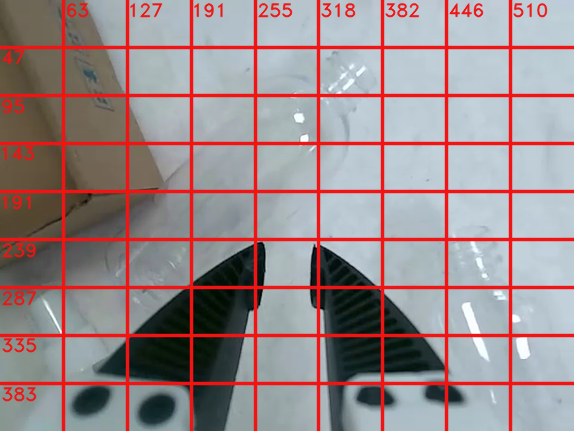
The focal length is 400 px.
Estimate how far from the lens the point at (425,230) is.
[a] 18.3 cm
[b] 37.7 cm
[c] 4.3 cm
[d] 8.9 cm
a
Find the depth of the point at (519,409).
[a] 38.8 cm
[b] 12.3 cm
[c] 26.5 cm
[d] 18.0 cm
d
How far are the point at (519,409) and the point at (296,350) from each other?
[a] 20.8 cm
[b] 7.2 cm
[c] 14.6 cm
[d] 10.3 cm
d
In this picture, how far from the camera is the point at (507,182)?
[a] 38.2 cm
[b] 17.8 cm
b
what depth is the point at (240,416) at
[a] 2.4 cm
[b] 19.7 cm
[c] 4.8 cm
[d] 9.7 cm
b
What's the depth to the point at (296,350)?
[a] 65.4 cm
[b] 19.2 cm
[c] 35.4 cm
b
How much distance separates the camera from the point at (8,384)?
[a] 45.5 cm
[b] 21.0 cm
b
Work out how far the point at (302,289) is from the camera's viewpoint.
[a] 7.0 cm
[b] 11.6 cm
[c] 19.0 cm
c
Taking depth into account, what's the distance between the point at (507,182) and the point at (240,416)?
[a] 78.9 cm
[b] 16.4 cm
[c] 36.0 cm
b
